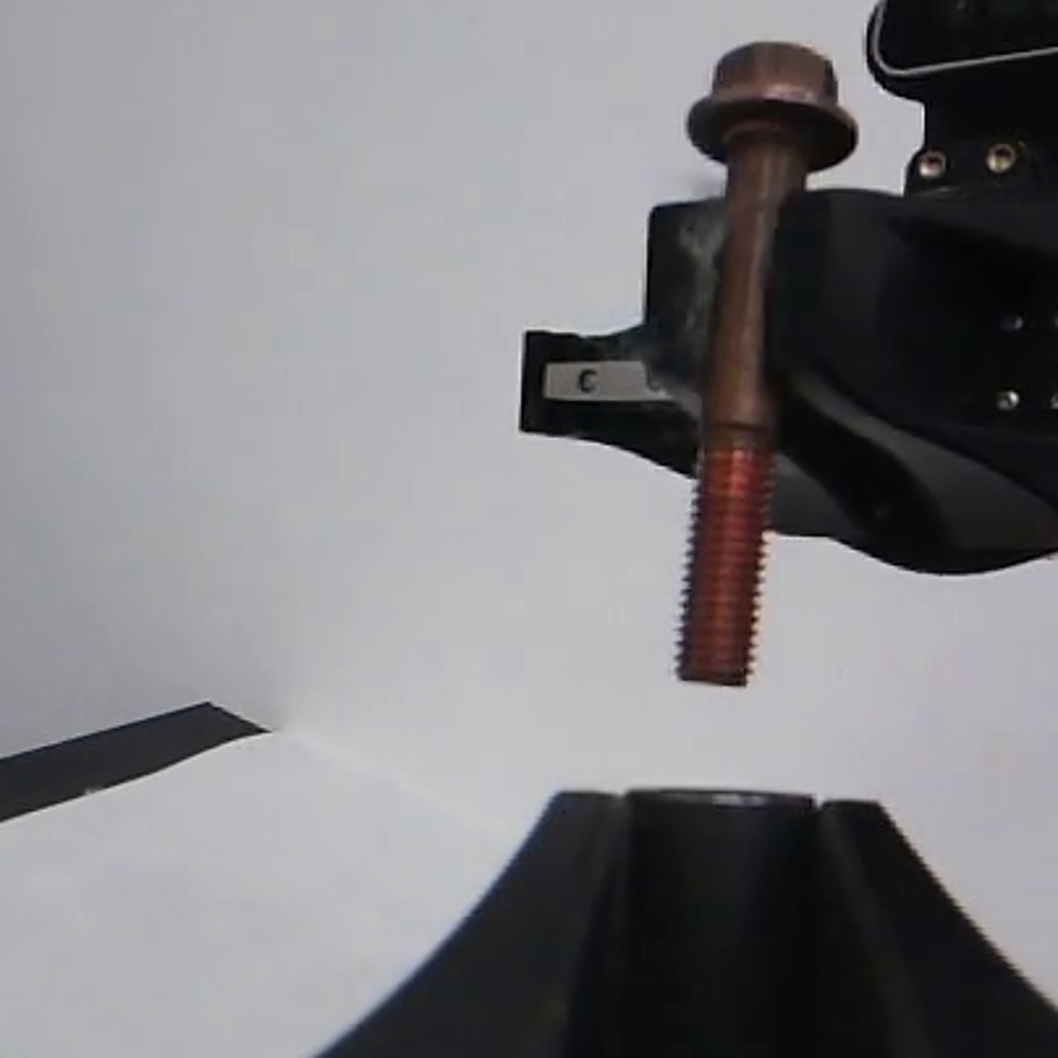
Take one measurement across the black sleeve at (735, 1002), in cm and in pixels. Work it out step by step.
Real size: about 1.6 cm
Opposite edges: (619, 999), (810, 1005)
Apparent size = sqrt((810 - 619)^2 + (1005 - 999)^2) = 191 px
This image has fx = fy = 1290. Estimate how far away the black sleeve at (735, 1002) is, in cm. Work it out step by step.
Depth = focal length * real size / apparent size = 1290 * 1.6 / 191 = 10.8 cm
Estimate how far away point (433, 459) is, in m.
0.808
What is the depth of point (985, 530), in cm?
20.0
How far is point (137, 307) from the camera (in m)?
0.879
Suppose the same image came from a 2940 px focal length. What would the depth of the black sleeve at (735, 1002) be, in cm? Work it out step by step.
Depth = focal length * real size / apparent size = 2940 * 1.6 / 191 = 24.6 cm
